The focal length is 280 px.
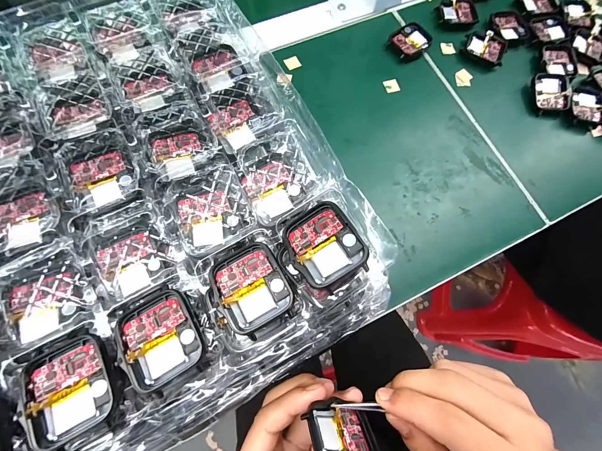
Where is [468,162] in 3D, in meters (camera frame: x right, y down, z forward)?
(0.171, -0.064, 0.285)

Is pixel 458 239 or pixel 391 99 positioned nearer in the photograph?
pixel 458 239

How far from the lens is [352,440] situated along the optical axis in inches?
6.67

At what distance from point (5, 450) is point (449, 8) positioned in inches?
20.38

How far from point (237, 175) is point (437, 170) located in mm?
206

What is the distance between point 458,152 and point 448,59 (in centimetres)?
12.2

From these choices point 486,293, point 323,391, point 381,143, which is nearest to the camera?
point 323,391

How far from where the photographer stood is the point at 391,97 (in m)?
0.30

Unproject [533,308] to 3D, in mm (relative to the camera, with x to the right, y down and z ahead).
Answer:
(481, 172, 577)

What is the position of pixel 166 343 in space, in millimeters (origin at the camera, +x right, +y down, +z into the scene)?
(-71, 62, 147)

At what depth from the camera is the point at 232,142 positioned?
0.19 meters

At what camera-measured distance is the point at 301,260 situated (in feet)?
0.51

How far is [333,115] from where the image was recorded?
0.29 meters

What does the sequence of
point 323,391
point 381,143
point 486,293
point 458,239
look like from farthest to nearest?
point 486,293 > point 381,143 > point 458,239 > point 323,391

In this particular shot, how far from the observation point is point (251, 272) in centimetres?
15.8

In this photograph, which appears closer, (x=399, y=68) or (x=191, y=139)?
(x=191, y=139)

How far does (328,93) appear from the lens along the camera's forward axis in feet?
0.99

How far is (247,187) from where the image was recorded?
17.8cm

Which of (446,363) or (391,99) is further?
(391,99)

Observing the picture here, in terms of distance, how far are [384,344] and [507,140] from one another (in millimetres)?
369

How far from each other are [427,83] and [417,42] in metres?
0.05

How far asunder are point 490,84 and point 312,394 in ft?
1.19

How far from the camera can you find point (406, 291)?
0.25 metres
